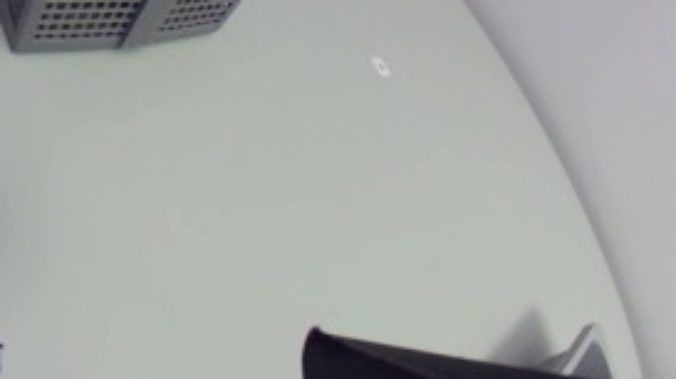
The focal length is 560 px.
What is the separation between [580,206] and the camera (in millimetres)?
651

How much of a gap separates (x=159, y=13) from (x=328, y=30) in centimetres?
18.6

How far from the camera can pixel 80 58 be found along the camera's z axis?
0.944ft

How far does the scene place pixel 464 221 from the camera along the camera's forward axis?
458 millimetres

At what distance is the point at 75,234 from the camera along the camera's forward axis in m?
0.245

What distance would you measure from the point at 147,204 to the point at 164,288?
46mm

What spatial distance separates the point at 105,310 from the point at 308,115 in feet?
0.664

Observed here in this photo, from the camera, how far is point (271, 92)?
14.71 inches

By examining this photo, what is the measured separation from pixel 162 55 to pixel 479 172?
0.305 m

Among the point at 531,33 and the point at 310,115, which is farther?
the point at 531,33

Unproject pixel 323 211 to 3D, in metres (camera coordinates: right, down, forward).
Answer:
(-0.009, 0.014, 0.356)

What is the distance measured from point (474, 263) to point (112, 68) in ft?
1.010

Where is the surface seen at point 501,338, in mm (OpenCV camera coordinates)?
(137, 115, 432)

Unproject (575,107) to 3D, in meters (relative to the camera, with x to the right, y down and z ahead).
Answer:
(0.300, -0.097, 0.648)

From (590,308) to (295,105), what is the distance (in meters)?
0.408

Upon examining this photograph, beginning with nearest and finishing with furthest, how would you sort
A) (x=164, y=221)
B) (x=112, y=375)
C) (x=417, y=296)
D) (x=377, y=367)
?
(x=377, y=367), (x=112, y=375), (x=164, y=221), (x=417, y=296)

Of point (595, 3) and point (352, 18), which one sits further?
point (595, 3)

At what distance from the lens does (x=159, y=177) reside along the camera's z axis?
289mm

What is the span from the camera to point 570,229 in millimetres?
602

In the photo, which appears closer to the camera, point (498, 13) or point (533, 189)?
point (533, 189)

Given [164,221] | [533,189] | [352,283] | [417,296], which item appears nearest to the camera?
[164,221]

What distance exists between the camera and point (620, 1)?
1.880 feet

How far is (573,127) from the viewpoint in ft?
2.154
